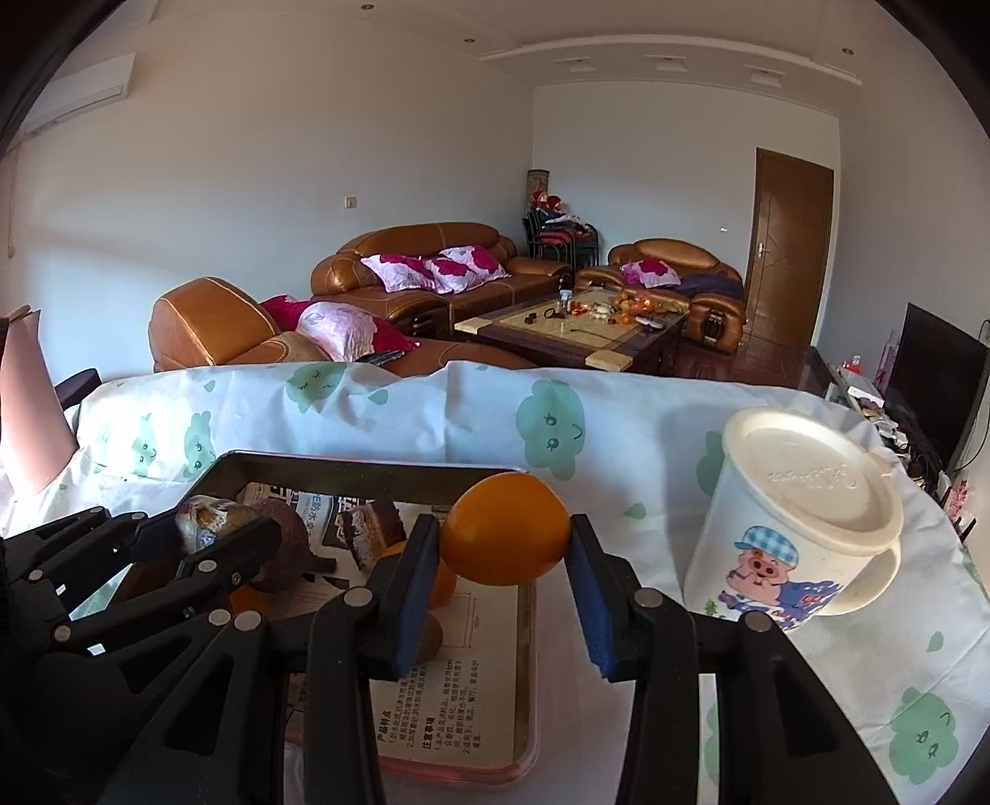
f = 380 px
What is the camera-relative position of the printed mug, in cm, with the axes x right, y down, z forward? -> 10.5, 3.1, 9.6
